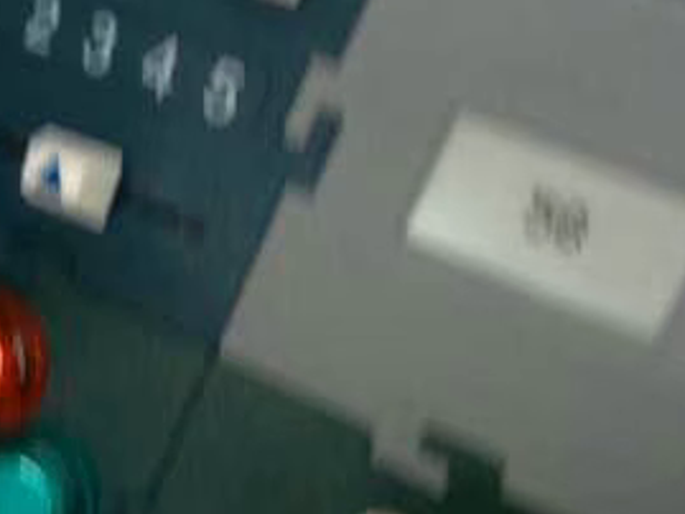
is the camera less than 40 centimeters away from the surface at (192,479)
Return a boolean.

true

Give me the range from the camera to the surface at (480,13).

22.3 centimeters

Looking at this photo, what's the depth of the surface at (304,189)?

22.8 centimeters

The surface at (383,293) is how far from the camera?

22.4 centimeters

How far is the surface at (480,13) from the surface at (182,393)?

9.5 centimeters

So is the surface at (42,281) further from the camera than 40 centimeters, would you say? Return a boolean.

false

